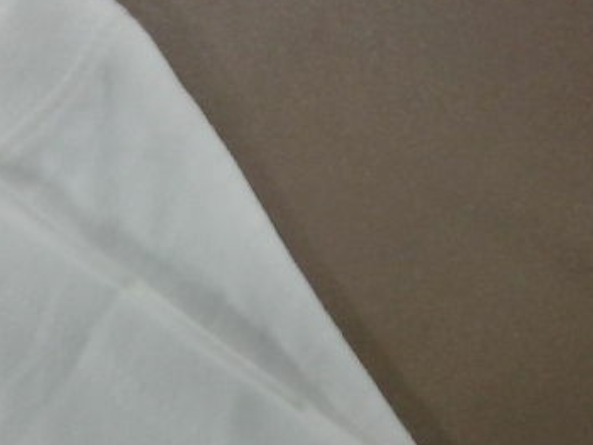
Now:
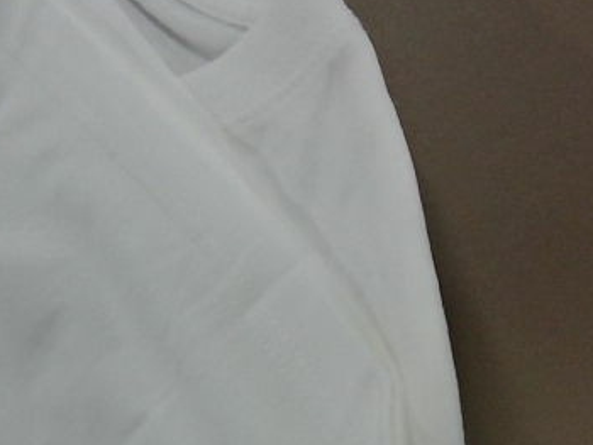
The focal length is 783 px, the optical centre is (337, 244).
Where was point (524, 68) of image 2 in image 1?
out of view
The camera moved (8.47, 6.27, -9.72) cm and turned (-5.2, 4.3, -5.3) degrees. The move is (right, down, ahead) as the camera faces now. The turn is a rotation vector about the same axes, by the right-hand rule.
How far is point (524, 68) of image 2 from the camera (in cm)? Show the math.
Same point in image 1: out of view, so can't triangulate
Depth ≈ 24.3 cm
